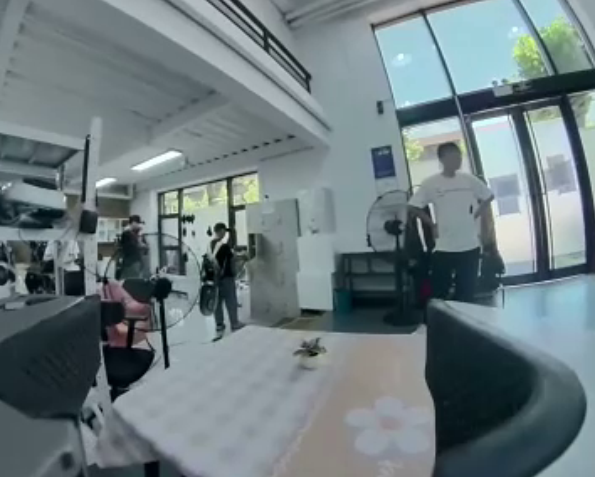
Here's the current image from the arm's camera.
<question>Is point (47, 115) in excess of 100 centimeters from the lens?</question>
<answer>Yes.</answer>
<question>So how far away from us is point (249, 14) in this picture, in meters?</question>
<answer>2.272</answer>
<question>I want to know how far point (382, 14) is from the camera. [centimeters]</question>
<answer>328.6</answer>
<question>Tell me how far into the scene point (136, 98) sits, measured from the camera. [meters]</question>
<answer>2.200</answer>
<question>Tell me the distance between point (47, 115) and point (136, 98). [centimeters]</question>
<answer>127.8</answer>
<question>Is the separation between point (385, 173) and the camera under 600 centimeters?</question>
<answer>Yes.</answer>
